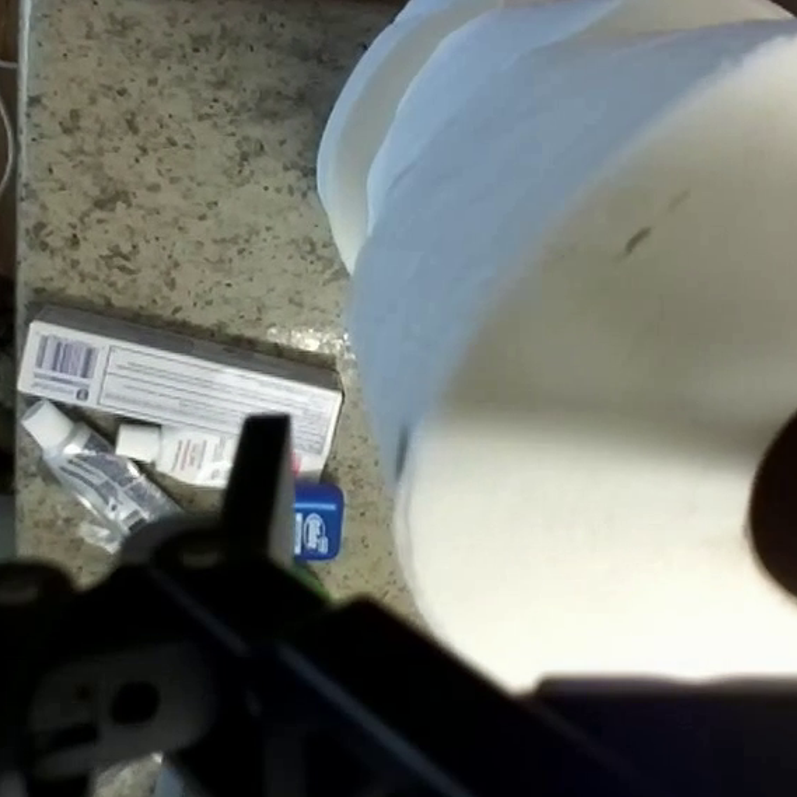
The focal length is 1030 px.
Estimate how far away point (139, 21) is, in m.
0.448
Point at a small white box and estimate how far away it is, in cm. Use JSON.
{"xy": [129, 370], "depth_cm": 45.6}
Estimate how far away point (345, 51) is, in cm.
45.6
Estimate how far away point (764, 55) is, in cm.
13.3
